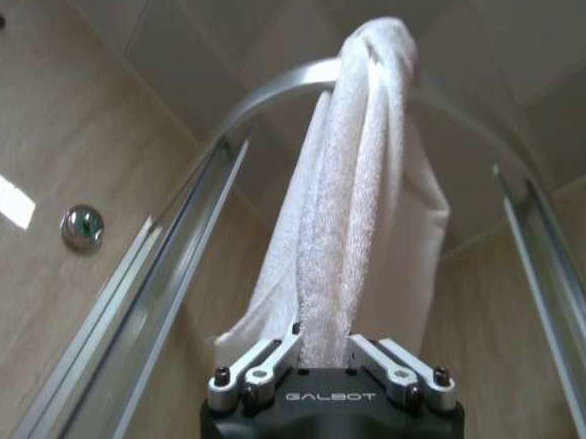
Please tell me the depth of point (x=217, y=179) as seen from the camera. 653 mm
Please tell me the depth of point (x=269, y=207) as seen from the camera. 1291 mm
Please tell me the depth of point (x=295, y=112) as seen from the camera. 1079 mm
